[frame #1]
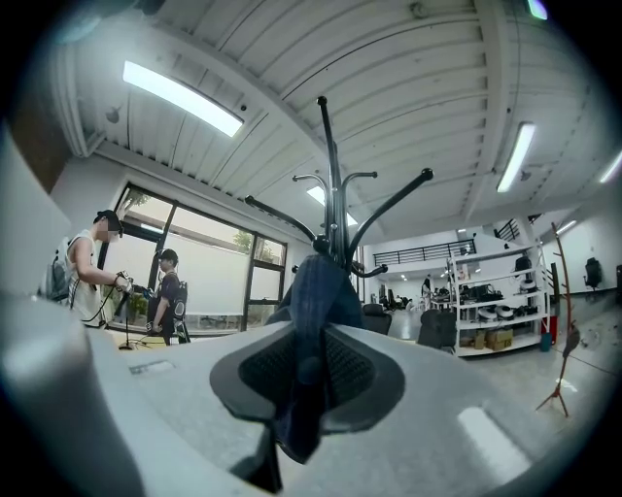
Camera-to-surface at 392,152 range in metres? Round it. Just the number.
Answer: 1.4
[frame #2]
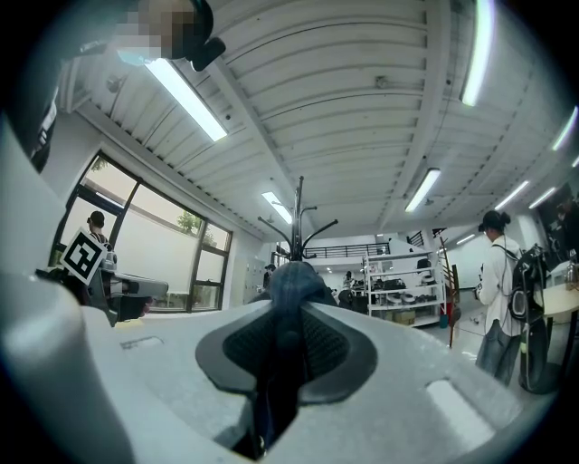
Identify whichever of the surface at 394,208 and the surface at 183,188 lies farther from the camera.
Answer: surface at 394,208
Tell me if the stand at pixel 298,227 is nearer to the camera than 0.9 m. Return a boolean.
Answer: True
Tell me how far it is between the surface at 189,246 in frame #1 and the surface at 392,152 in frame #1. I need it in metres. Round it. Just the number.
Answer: 3.4
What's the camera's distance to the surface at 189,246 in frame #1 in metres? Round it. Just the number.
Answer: 2.1
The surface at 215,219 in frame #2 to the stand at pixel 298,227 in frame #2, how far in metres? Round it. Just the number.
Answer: 3.1
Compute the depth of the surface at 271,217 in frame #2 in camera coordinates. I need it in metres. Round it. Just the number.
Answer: 2.9
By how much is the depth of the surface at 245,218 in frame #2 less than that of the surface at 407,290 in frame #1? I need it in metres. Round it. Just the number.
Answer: 1.6
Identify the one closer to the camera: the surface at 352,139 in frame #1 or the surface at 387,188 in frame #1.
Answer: surface at 352,139 in frame #1
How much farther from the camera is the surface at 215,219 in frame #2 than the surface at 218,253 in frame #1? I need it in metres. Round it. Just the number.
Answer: 0.6
